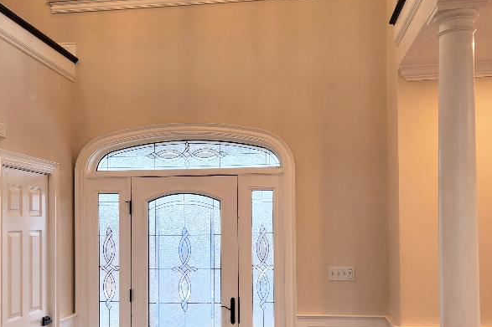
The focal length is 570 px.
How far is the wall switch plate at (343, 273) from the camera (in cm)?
455.3
